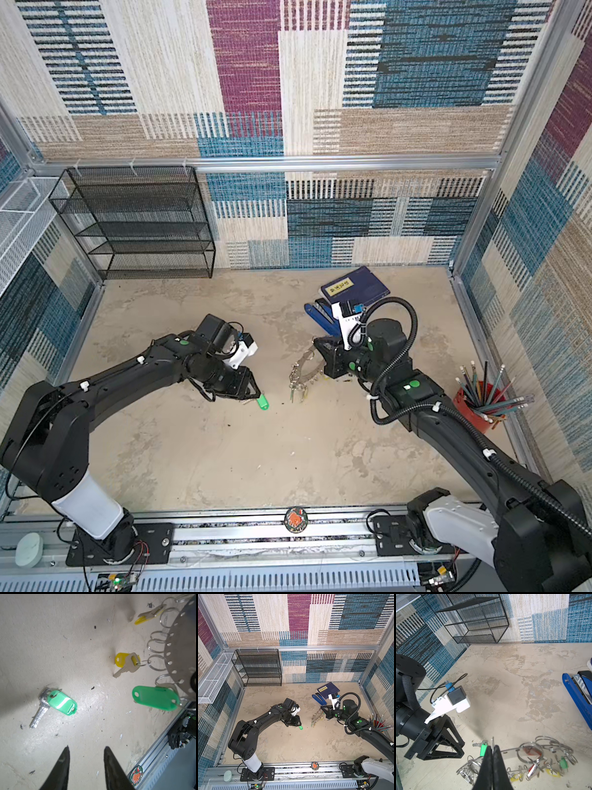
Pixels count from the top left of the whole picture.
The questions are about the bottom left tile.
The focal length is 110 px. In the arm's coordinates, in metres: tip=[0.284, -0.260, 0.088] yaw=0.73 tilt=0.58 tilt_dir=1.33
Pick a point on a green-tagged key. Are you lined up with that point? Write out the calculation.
Green-tagged key: at (61, 702)
Where the gripper would land: (85, 751)
Error right in the image ≈ -0.001 m
Error up in the image ≈ 0.025 m
Image right, in the arm's axes = (cos(yaw), sin(yaw)) = (cos(0.73), sin(0.73)) = (0.745, 0.667)
Image up, in the arm's axes = (-sin(yaw), cos(yaw)) = (-0.667, 0.745)
Move = error right × image right + error up × image up = -0.001 × (0.745, 0.667) + 0.025 × (-0.667, 0.745) = (-0.017, 0.018) m
Goal = tip + move = (0.284, -0.260) + (-0.017, 0.018) = (0.267, -0.242) m
Length of the move = √((-0.017)² + 0.018²) = 0.025 m
Lined up (within 0.02 m)? 0.025 ≥ 0.02, so no
